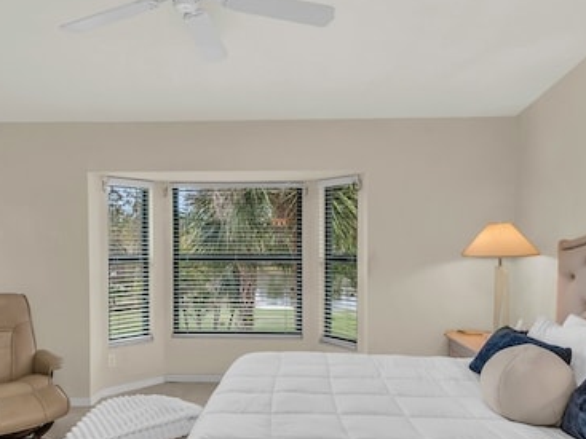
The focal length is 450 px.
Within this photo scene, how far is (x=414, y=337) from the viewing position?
12.2 ft

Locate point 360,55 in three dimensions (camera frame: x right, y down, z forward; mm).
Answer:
(388, -962, 2749)

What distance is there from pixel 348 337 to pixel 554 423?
2.57 meters

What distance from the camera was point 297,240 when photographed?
4.47 meters

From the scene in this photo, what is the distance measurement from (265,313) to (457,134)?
238cm

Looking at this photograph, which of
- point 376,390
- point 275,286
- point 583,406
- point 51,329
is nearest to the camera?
point 583,406

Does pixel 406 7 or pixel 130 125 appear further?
pixel 130 125

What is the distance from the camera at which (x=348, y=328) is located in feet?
13.7

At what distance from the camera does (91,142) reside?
12.4ft

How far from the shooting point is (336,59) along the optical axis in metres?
2.81

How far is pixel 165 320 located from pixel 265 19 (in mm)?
3053

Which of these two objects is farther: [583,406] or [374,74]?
[374,74]

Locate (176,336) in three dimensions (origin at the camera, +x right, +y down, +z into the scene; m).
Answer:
(-1.17, 1.17, 4.34)

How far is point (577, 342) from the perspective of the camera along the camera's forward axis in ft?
6.39

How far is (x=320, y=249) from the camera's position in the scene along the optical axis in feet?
14.5

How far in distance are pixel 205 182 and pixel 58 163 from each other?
1.31m

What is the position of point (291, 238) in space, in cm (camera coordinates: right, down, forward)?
(-3, 20, 448)

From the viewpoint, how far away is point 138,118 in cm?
375

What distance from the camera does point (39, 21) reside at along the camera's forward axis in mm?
2319

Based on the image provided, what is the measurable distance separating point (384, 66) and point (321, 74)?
393 mm

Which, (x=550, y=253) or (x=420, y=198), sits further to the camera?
(x=420, y=198)

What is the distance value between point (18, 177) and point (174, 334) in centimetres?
200

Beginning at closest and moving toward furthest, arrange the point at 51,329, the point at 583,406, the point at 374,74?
the point at 583,406
the point at 374,74
the point at 51,329
